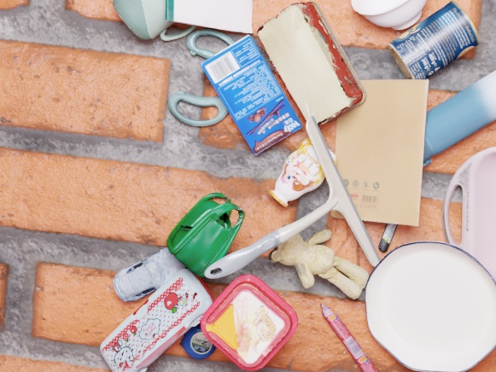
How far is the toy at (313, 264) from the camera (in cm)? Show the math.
Endpoints: (288, 240), (358, 298)
Physical span ≈ 13.8 cm
Span in the image = √((358 − 288)² + (298 − 240)²) = 91 px
Focal length ≈ 780 px
Distance = focal length × physical span ÷ span in the image = 780 × 13.8 ÷ 91 = 118.3 cm
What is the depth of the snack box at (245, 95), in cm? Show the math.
Endpoints: (226, 48), (280, 141)
Physical span ≈ 16.0 cm
Span in the image = √((280 − 226)² + (141 − 48)²) = 108 px
Distance = focal length × physical span ÷ span in the image = 780 × 16.0 ÷ 108 = 115.6 cm
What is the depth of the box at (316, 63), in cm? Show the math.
Endpoints: (280, 11), (341, 114)
Physical span ≈ 17.2 cm
Span in the image = √((341 − 280)² + (114 − 11)²) = 120 px
Distance = focal length × physical span ÷ span in the image = 780 × 17.2 ÷ 120 = 111.8 cm
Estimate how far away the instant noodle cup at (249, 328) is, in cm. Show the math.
Endpoints: (218, 296), (279, 350)
Physical span ≈ 12.2 cm
Span in the image = √((279 − 218)² + (350 − 296)²) = 81 px
Distance = focal length × physical span ÷ span in the image = 780 × 12.2 ÷ 81 = 117.5 cm
